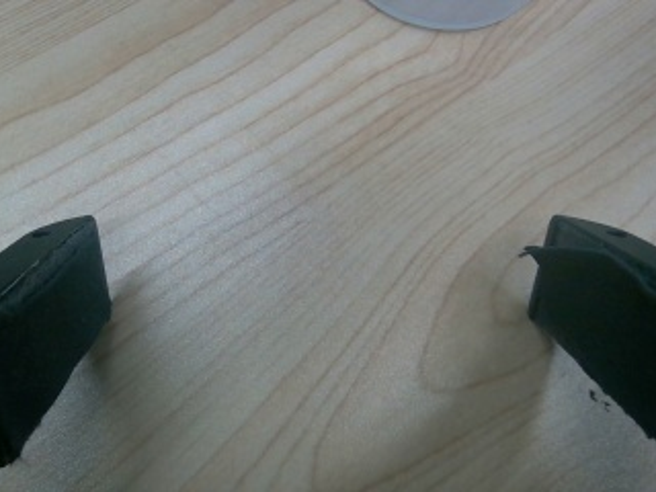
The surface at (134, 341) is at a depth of 9 cm.
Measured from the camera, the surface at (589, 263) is 8 cm away.
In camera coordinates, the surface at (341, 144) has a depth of 12 cm.
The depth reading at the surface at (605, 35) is 14 cm.
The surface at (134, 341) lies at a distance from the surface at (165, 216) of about 3 cm.
